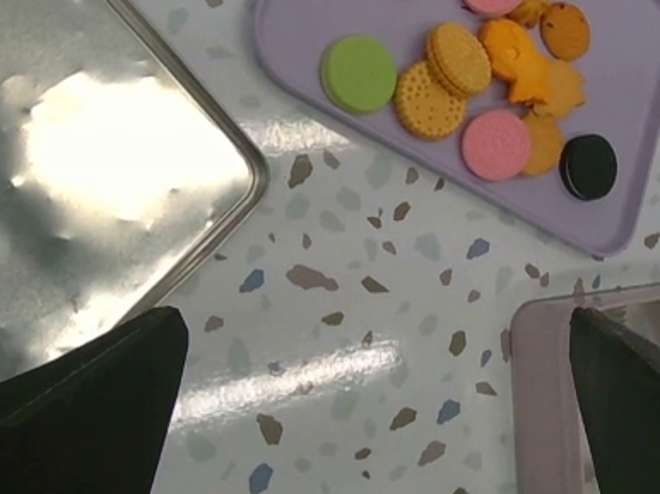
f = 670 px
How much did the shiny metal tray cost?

I can't tell what the metal tray cost from this view.

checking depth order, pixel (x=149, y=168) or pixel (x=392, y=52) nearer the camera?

Pixel (x=149, y=168).

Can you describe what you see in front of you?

I see a pale tabletop speckled with brown, grey and blue chips, with a shiny metal tray on the left and a purple tray at the top holding cookie-like pieces in green, pink, orange, tan and black. Part of a pinkish container shows at the lower right, and my two dark gripper fingers reach in from the sides.

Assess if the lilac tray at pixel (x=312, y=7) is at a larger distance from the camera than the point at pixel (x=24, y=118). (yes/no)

Yes.

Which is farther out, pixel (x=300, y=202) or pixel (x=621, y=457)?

Pixel (x=300, y=202).

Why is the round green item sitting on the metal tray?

It isn't on the metal tray; the round green item is on the purple tray.

